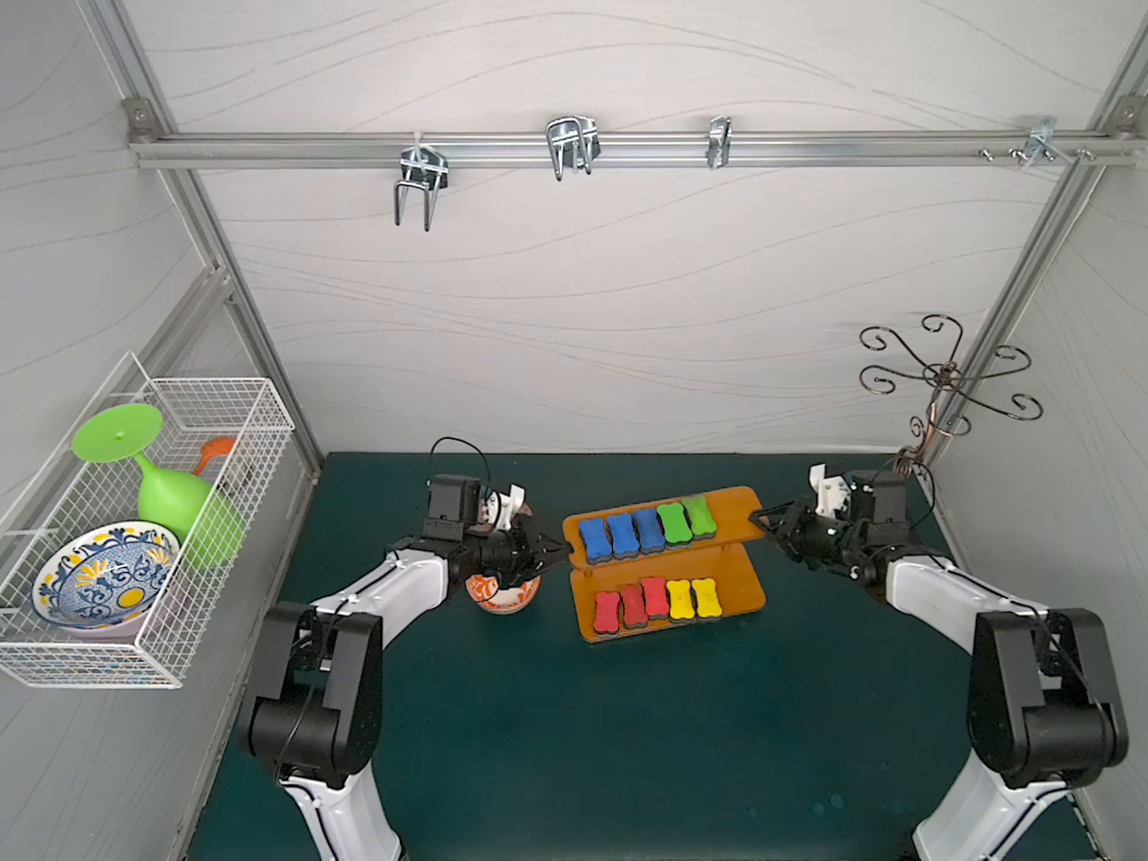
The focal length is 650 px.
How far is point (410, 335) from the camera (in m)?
1.06
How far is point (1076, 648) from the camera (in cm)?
51.0
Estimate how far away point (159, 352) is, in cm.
80.8
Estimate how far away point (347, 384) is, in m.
1.14
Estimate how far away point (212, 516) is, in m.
0.65
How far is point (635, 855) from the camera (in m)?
0.80
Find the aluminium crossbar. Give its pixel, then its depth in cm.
(1056, 153), 75.2 cm
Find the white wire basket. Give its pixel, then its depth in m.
(137, 543), 0.640 m
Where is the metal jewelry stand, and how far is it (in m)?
(947, 387), 0.894 m
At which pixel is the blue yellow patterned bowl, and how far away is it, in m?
(111, 576), 0.640 m
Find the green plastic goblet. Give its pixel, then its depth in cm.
(122, 433), 59.2 cm
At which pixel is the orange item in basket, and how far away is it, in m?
(210, 449), 0.788 m
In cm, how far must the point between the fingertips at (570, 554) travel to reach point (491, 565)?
13.8
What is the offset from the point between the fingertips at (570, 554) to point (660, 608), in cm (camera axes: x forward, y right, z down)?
6.7, 13.5, 8.8
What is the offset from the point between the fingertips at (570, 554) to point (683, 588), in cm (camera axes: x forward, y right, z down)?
9.1, 17.4, 5.9
